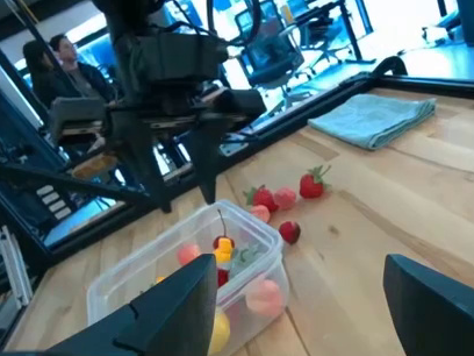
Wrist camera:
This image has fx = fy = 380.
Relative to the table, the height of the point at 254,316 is 0.8 inches.
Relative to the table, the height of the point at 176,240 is 2.6 inches.
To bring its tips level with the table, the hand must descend 6.1 inches.
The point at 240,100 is 6.4 inches above the table.
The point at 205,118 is 6.5 inches above the table.
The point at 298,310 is 0.0 inches above the table.
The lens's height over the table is 8.7 inches.
